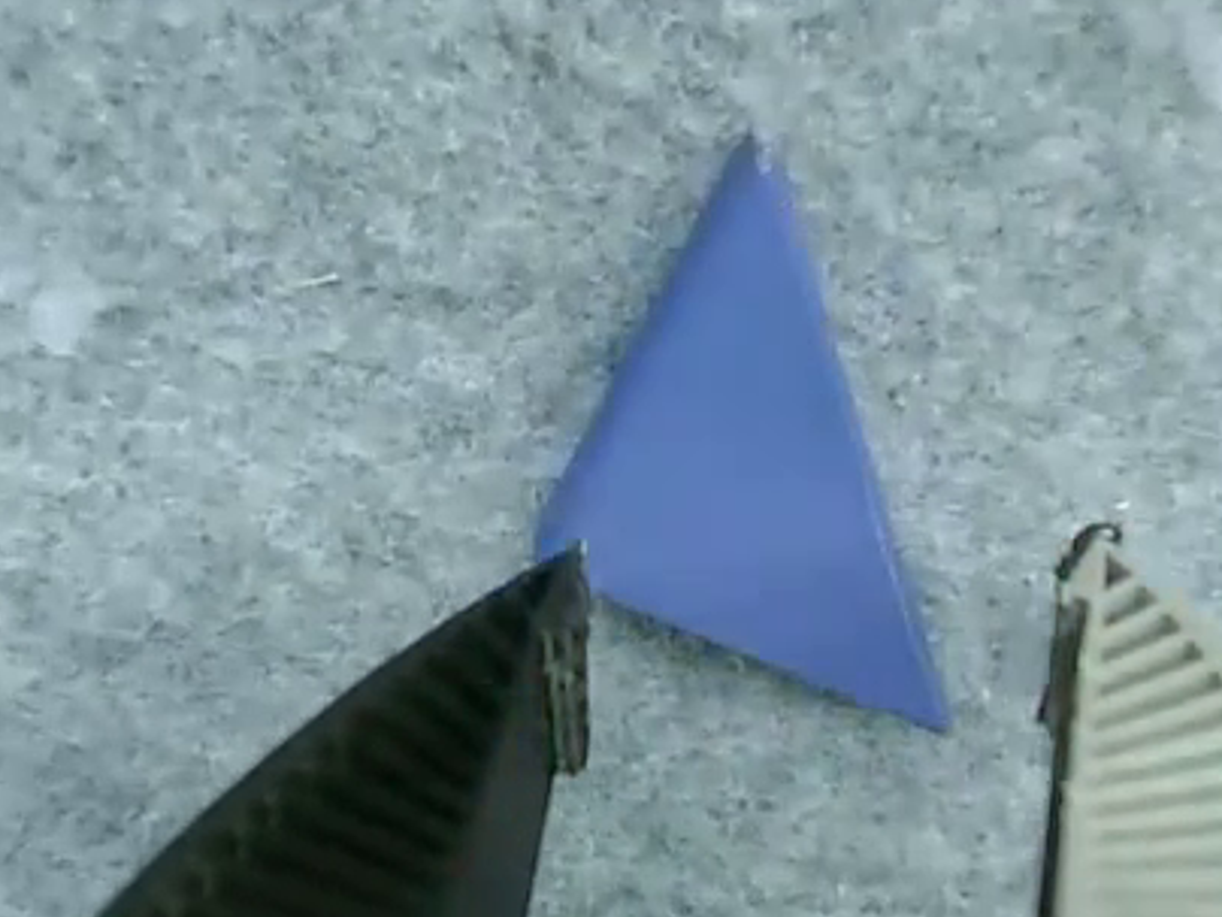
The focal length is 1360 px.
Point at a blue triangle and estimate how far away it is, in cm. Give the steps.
Location: (718, 485)
Edge pixels: (539, 527), (860, 429)
Span in the image = sqrt((860 - 539)**2 + (527 - 429)**2) = 336 px
Actual span ~ 3.3 cm
Distance from the camera = focal length * actual span / span in the image = 1360 * 3.3 / 336 = 13.4 cm
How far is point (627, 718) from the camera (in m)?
0.152
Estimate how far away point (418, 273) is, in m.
0.129
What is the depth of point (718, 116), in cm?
12.2
